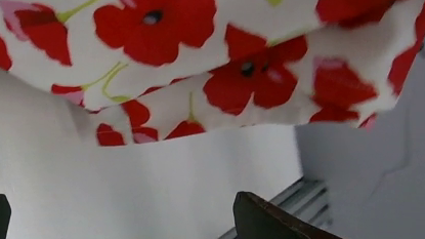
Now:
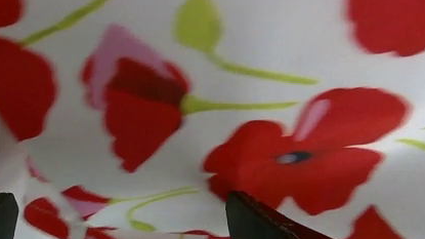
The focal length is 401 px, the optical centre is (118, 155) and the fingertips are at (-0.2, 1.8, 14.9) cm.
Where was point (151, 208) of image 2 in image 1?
[113, 85]
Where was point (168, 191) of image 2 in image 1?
[111, 70]
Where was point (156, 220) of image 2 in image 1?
[122, 91]
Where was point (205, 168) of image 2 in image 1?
[111, 46]
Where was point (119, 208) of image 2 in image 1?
[94, 92]
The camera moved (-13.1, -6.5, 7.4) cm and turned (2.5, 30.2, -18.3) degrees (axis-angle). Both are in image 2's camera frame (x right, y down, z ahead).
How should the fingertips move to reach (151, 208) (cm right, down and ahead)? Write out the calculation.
Match in image 1: (113, 85)
Lens distortion: small
Without the rotation = (113, 85) rotated by (-2.5, -30.2, 18.3) degrees = (-92, 59)
Shift in x = -92 - 151 = -243 px
Pixels from centre = -92 - 118 = -210 px
Depth = (focal length · move right - pixels from centre · move ahead) / shift = (401 · (-13.1) - (-210) · 7.4) / (-243) = (-5253.1 - (-1554)) / (-243) = -3699.1 / (-243) = 15.2 cm
Right of the camera = (x - centre x) · depth / focal length = (151 - 118) · 15.2 / 401 = 1.3 cm
Down from the camera = (y - centre y) · depth / focal length = (208 - 155) · 15.2 / 401 = 2.0 cm
From the fingertips = (right, down, depth) - fingertips = (1.3, 2.0, 15.2) - (-0.2, 1.8, 14.9) = (1.5, 0.2, 0.3) cm
Between the fingers? yes
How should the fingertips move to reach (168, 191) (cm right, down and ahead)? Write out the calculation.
Match in image 1: (111, 70)
Lens distortion: small
Without the rotation = (111, 70) rotated by (-2.5, -30.2, 18.3) degrees = (-88, 43)
Shift in x = -88 - 168 = -256 px
Pixels from centre = -88 - 118 = -206 px
Depth = (focal length · move right - pixels from centre · move ahead) / shift = (401 · (-13.1) - (-206) · 7.4) / (-256) = (-5253.1 - (-1524.4)) / (-256) = -3728.7 / (-256) = 14.6 cm
Right of the camera = (x - centre x) · depth / focal length = (168 - 118) · 14.6 / 401 = 1.8 cm
Down from the camera = (y - centre y) · depth / focal length = (191 - 155) · 14.6 / 401 = 1.3 cm
From the fingertips = (right, down, depth) - fingertips = (1.8, 1.3, 14.6) - (-0.2, 1.8, 14.9) = (2.0, -0.5, -0.3) cm
Between the fingers? maybe
